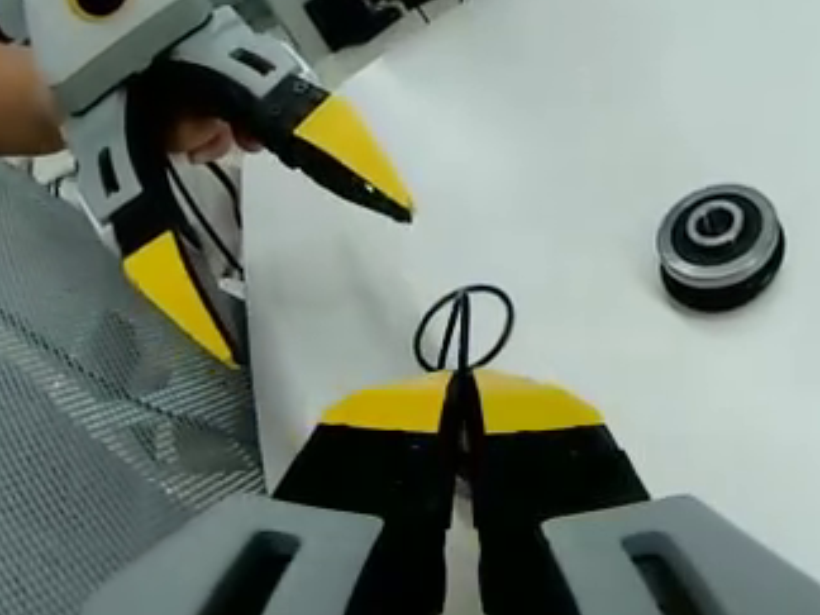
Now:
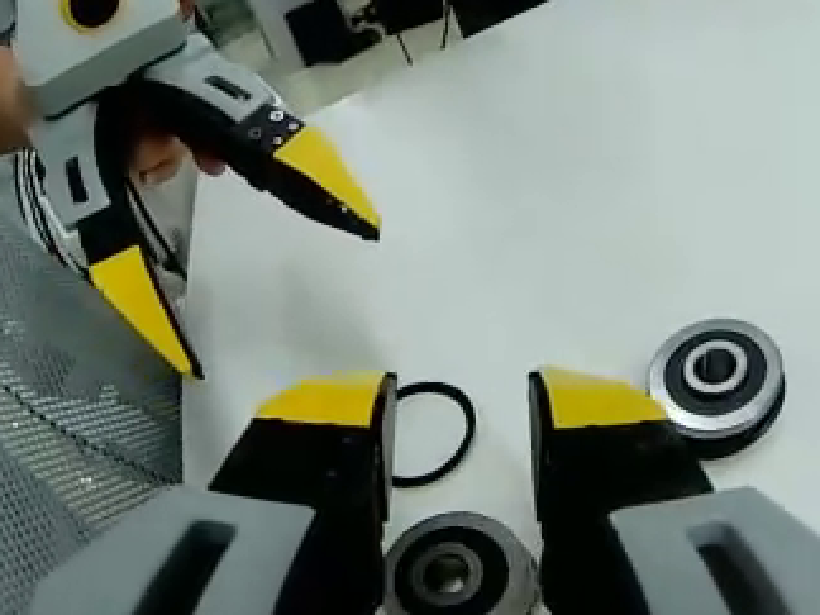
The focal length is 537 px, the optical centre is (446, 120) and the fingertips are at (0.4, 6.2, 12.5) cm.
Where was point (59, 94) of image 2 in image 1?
[83, 89]
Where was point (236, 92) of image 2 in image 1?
[261, 65]
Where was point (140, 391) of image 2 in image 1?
[209, 365]
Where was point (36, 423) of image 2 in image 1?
[114, 400]
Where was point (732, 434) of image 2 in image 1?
[736, 282]
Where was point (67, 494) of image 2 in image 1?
[147, 469]
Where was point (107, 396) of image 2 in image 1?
[180, 371]
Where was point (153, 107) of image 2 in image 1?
[187, 87]
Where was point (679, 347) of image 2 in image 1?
[682, 213]
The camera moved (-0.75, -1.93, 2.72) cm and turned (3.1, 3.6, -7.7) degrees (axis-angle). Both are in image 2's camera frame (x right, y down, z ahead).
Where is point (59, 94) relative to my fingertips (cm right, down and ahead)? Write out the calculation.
Match in image 1: (83, 89)
Lens distortion: too large to triangulate
Depth ≈ 17.6 cm
Right of the camera ≈ -15.6 cm
Down from the camera ≈ -1.0 cm
Offset = (right, down, depth) − fingertips = (-15.6, -1.0, 17.6) − (0.4, 6.2, 12.5) = (-16.0, -7.2, 5.1) cm
Would closing now pinch that exact spot? no
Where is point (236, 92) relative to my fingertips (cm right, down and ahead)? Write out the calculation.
Match in image 1: (261, 65)
Lens distortion: too large to triangulate
Depth ≈ 20.7 cm
Right of the camera ≈ -8.5 cm
Down from the camera ≈ -1.1 cm
Offset = (right, down, depth) − fingertips = (-8.5, -1.1, 20.7) − (0.4, 6.2, 12.5) = (-8.9, -7.3, 8.2) cm
Would closing now pinch that exact spot? no
